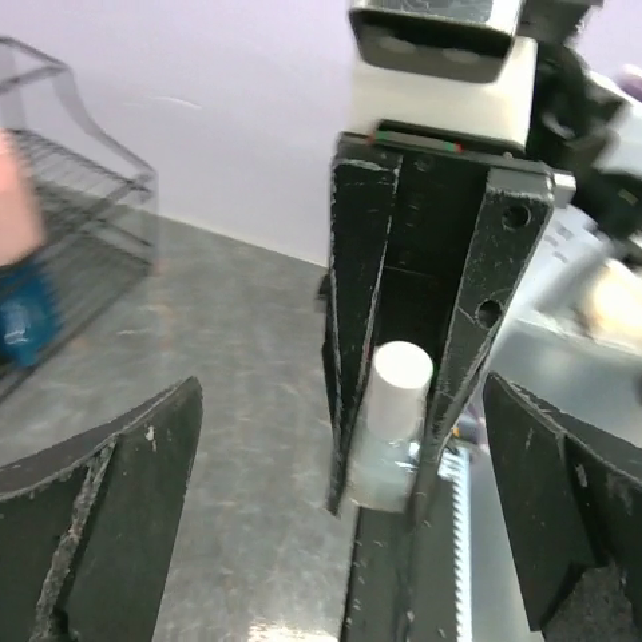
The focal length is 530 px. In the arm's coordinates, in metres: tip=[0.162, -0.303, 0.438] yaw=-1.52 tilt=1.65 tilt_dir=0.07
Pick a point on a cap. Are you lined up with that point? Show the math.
Cap: at (401, 381)
Going straight down, the gripper lands: below the picture
Offset right in the picture ≈ 0.013 m
Offset up in the picture ≈ -0.005 m, ignoring height (the point only appears above the landing spot because of the viewpoint)
Picture right, in the arm's axes = (cos(yaw), sin(yaw)) = (cos(-1.52), sin(-1.52)) = (0.051, -0.999)
Picture up, in the arm's axes = (-sin(yaw), cos(yaw)) = (0.999, 0.051)
Move = offset right × picture right + offset up × picture up = 0.013 × (0.051, -0.999) + (-0.005) × (0.999, 0.051) = (-0.004, -0.013) m
New position = tip + move = (0.162, -0.303) + (-0.004, -0.013) = (0.158, -0.316) m
Length of the move = √((-0.004)² + (-0.013)²) = 0.014 m
Lined up (within 0.02 m)? 0.014 < 0.02, so yes
